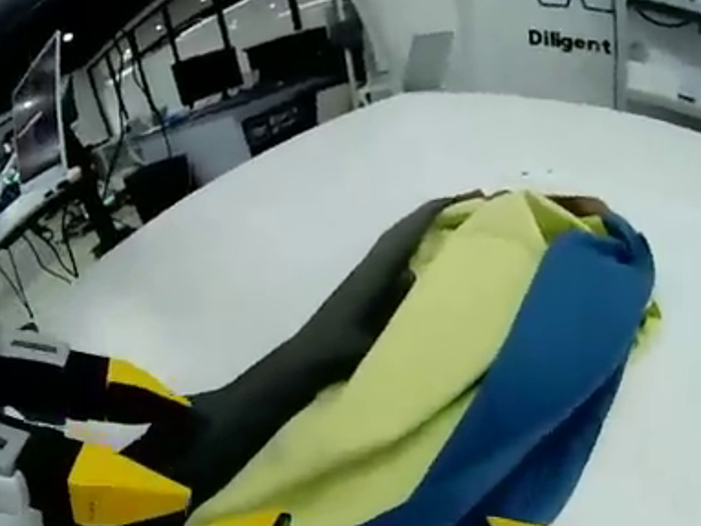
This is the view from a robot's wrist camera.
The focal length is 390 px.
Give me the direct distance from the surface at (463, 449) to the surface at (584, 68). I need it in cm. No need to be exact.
Estimated: 261 centimeters.
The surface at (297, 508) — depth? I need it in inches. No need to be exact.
It's roughly 5 inches from the lens.
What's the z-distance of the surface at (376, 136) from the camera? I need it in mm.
Approximately 640 millimeters.
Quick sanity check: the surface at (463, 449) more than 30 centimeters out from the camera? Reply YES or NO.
NO
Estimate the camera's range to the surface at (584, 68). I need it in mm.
Roughly 1884 millimeters.
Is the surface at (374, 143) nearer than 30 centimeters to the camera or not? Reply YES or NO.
NO
